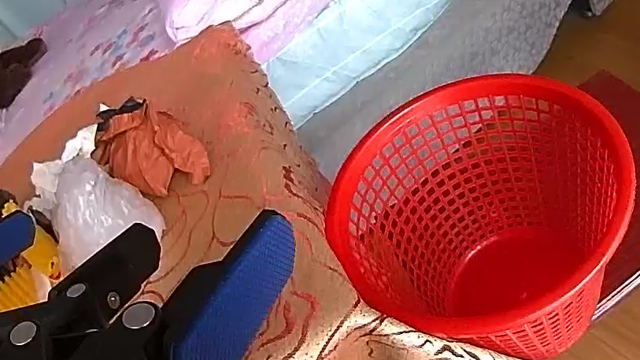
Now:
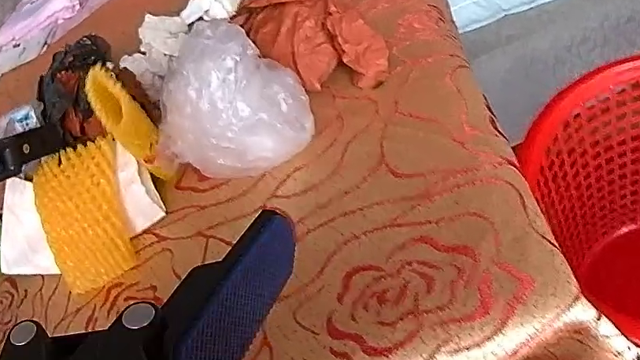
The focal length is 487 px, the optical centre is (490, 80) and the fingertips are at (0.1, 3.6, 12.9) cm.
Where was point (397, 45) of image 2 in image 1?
[219, 143]
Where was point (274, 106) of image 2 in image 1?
[122, 213]
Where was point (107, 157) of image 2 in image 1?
[27, 282]
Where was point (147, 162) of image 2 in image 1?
[53, 277]
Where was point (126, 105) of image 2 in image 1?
[36, 234]
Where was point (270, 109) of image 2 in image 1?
[122, 216]
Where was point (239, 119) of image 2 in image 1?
[105, 228]
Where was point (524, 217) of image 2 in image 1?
[310, 254]
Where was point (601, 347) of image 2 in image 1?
[398, 345]
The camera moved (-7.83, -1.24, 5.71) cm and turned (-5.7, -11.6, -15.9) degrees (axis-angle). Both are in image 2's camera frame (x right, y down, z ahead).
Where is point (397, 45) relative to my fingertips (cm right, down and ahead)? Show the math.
In image 1: (219, 143)
Lens distortion: too large to triangulate
Depth: about 29.9 cm
Right of the camera = (x - centre x) * depth / focal length = (397 - 490) * 29.9 / 487 = -5.7 cm
Down from the camera = (y - centre y) * depth / focal length = (45 - 80) * 29.9 / 487 = -2.1 cm
From the fingertips = (right, down, depth) - fingertips = (-5.7, -2.1, 29.9) - (0.1, 3.6, 12.9) = (-5.8, -5.7, 17.0) cm
Would the fingertips close on that exact spot? no
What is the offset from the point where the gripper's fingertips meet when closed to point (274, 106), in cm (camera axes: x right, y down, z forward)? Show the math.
In image 1: (122, 213)
Lens distortion: too large to triangulate
Depth: about 19.4 cm
Right of the camera: about -9.3 cm
Down from the camera: about 1.1 cm
From the fingertips = (right, down, depth) - fingertips = (-9.3, 1.1, 19.4) - (0.1, 3.6, 12.9) = (-9.4, -2.5, 6.5) cm
Would the fingertips close on that exact spot? no
